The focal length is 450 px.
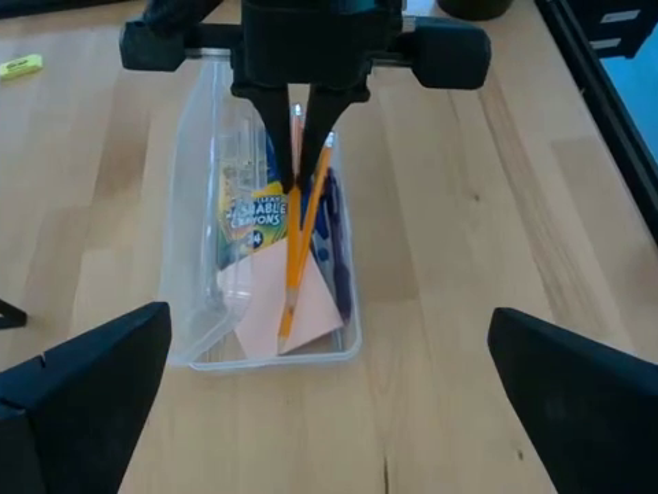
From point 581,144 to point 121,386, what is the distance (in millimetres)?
445

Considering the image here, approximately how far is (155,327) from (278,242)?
24.5 cm

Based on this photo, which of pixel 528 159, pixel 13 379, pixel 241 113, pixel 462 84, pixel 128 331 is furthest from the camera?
pixel 241 113

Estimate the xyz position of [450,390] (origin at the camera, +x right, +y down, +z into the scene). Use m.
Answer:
(0.084, 0.100, 0.317)

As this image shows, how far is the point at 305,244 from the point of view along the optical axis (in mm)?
306

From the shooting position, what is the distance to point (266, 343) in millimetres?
322

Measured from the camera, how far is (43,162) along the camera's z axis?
428 millimetres

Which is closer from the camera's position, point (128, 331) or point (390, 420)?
point (128, 331)

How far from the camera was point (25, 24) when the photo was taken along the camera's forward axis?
53.8cm

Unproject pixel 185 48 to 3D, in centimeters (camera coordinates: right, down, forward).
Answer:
(-7.5, -10.4, 22.7)

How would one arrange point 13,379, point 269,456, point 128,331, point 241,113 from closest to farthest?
point 13,379, point 128,331, point 269,456, point 241,113

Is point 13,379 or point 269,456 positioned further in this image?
point 269,456

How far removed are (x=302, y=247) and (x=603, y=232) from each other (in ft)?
0.814

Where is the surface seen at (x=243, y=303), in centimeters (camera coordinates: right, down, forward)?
(-6.6, 4.3, 33.4)

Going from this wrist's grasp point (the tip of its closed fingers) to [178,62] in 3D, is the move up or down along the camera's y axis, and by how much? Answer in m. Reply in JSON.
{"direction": "up", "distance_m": 0.115}

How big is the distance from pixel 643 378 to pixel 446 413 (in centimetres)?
25.6

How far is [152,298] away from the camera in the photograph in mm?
355

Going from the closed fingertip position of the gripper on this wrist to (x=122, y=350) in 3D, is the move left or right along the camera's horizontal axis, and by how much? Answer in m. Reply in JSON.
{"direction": "left", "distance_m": 0.039}

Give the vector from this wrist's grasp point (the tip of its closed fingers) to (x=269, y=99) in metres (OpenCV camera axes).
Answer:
(-0.033, -0.100, 0.130)

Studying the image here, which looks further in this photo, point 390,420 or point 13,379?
point 390,420

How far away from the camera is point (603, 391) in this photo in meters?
0.076

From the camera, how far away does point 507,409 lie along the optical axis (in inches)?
12.23

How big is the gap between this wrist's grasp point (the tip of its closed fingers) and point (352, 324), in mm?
234

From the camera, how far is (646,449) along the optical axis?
69 mm

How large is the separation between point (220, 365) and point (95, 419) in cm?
26.4

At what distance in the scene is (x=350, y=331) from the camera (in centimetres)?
33.8

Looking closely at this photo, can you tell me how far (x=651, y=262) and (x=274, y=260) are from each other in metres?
0.290
